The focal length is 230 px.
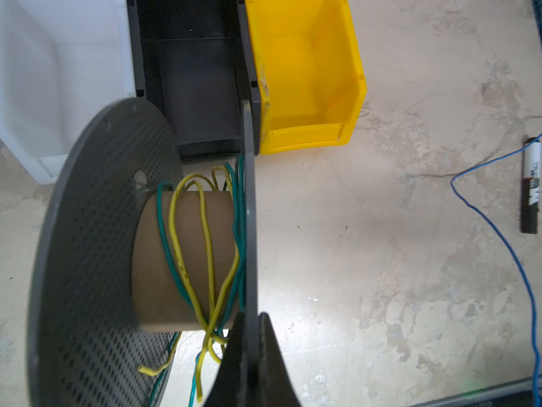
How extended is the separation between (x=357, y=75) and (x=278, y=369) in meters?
0.281

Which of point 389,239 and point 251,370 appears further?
point 389,239

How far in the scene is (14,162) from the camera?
0.245m

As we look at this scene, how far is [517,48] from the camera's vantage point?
1.402 feet

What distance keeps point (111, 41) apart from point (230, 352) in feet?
1.207

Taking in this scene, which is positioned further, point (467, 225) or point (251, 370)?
point (467, 225)

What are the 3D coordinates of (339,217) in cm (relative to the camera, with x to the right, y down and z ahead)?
(9.4, 1.7, 32.7)

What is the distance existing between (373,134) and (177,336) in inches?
13.55

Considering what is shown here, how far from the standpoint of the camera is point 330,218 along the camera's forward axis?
32.4cm

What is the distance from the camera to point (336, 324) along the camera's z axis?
31.3cm

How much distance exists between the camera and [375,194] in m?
0.342

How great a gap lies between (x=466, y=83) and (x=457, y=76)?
0.020 meters

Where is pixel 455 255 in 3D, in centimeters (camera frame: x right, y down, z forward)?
(27.2, 7.2, 36.2)

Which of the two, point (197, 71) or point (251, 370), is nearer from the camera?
point (251, 370)

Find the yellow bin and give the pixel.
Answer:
[354,70]

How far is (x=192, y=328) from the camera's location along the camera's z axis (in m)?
0.122

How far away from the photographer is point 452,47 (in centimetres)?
39.7

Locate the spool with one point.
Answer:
[90, 246]

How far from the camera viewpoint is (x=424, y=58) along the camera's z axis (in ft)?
1.257
